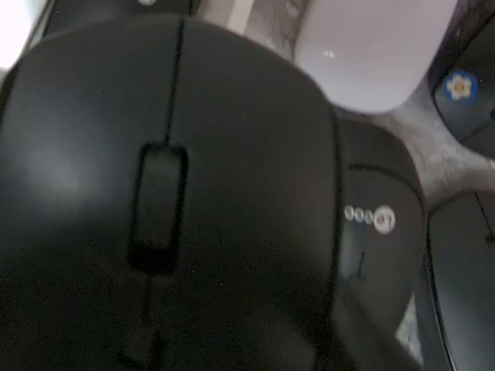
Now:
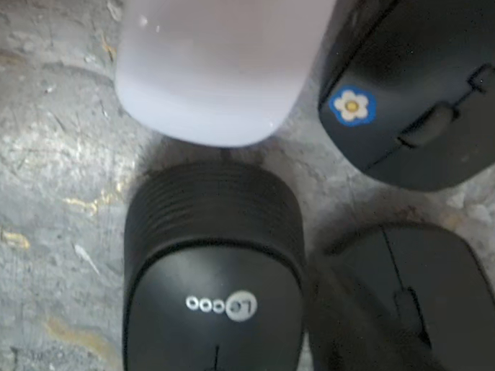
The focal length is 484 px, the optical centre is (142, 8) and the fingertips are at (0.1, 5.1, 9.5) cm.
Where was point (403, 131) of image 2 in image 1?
[494, 108]
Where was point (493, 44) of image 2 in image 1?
out of view
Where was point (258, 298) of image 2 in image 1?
[396, 215]
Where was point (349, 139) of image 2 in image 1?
[455, 115]
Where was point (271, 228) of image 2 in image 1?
[404, 167]
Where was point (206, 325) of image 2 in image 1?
[358, 232]
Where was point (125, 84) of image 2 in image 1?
[306, 53]
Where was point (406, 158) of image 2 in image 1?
out of view
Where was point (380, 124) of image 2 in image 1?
[479, 102]
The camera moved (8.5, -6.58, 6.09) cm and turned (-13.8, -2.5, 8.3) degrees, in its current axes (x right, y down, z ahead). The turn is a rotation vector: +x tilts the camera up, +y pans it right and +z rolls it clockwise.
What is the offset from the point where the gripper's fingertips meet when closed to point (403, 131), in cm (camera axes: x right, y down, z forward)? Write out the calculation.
Same point in image 1: (494, 108)
Lens distortion: small
With the camera's turn undone = (494, 108) rotated by (13.8, 2.5, -8.3) degrees = (527, -63)
Disparity in y = -63 - 131 = -194 px
Pixels from centre = -63 - 8 = -71 px
Depth = (focal length * move down - pixels from centre * move ahead) / disparity = (484 * (-6.58) - (-71) * 6.09) / (-194) = (-3184.72 - (-432.39)) / (-194) = -2752.33 / (-194) = 14.2 cm
Right of the camera: about 7.7 cm
Down from the camera: about 3.4 cm
From the fingertips = (right, down, depth) - fingertips = (7.7, 3.4, 14.2) - (0.1, 5.1, 9.5) = (7.6, -1.7, 4.7) cm
Between the fingers? no
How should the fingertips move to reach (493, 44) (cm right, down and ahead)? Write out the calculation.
Same point in image 1: out of view, so can't triangulate
Estimated depth: about 12.6 cm
Right of the camera = (x - centre x) * depth / focal length = (493 - 142) * 12.6 / 484 = 9.1 cm
Down from the camera = (y - centre y) * depth / focal length = (44 - 8) * 12.6 / 484 = 0.9 cm
From the fingertips = (right, down, depth) - fingertips = (9.1, 0.9, 12.6) - (0.1, 5.1, 9.5) = (9.0, -4.2, 3.1) cm
Between the fingers? no
